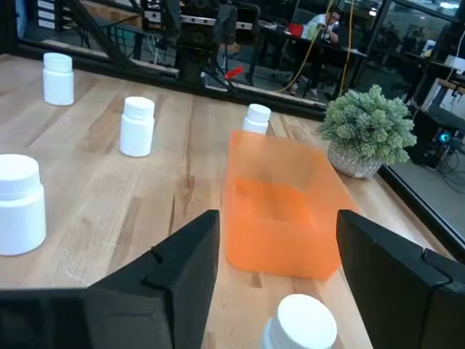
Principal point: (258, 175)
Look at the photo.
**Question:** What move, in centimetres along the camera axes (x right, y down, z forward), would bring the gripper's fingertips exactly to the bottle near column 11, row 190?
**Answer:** (-18.7, -0.6, 11.6)

